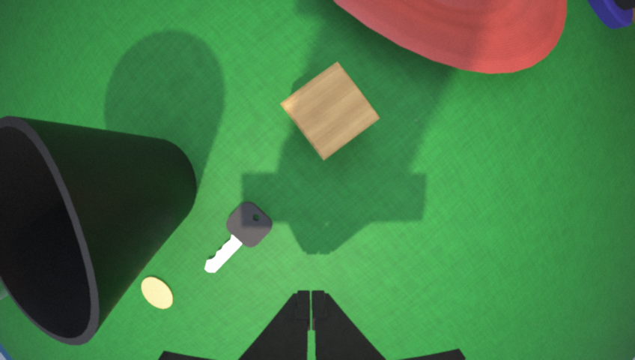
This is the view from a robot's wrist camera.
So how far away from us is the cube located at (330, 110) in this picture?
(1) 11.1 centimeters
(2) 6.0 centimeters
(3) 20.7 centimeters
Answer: (1) 11.1 centimeters
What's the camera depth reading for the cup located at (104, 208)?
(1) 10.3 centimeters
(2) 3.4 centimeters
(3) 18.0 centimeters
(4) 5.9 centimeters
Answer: (4) 5.9 centimeters
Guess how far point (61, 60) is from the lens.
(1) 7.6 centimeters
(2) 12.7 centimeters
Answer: (2) 12.7 centimeters
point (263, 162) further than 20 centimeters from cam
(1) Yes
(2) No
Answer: (2) No
